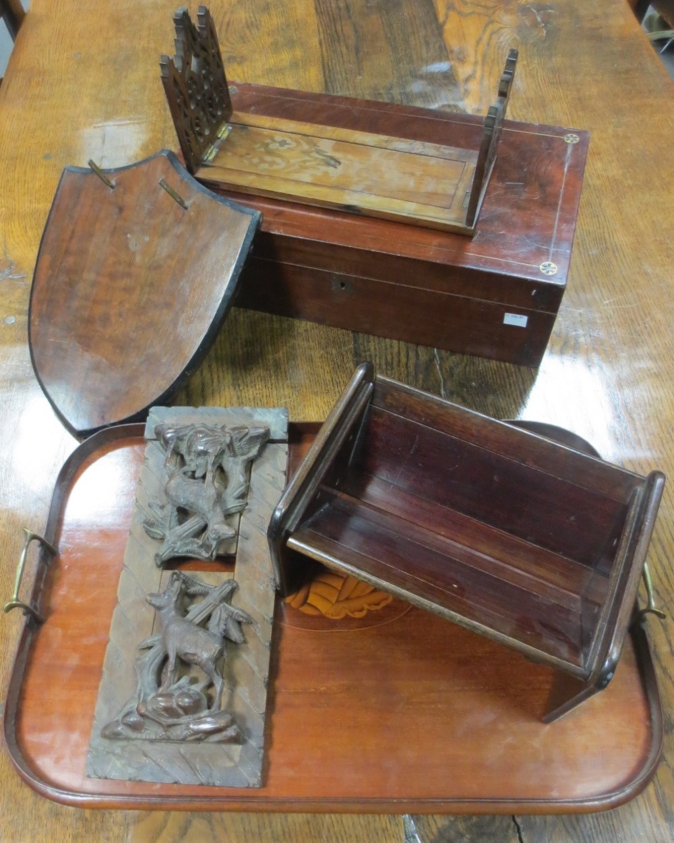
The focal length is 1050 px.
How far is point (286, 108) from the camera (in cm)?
114.1
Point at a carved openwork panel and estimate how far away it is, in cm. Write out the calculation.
Pixel: (196, 85)
Edges: (195, 171), (199, 6)
Apparent size = √((199 − 195)² + (171 − 6)²) = 165 px
Real size ≈ 16.5 cm
Distance from the camera = focal length × real size / apparent size = 1050 × 16.5 / 165 = 105.0 cm
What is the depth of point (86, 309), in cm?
107.9
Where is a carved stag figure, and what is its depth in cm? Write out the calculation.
Pixel: (191, 649)
Edges: (162, 740), (209, 585)
Apparent size = √((209 − 162)² + (740 − 585)²) = 162 px
Real size ≈ 13.2 cm
Distance from the camera = focal length × real size / apparent size = 1050 × 13.2 / 162 = 85.6 cm
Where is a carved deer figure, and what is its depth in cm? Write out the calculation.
Pixel: (193, 634)
Edges: (186, 576), (211, 708)
Apparent size = √((211 − 186)² + (708 − 576)²) = 134 px
Real size ≈ 11.1 cm
Distance from the camera = focal length × real size / apparent size = 1050 × 11.1 / 134 = 87.0 cm
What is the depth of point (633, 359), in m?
1.117
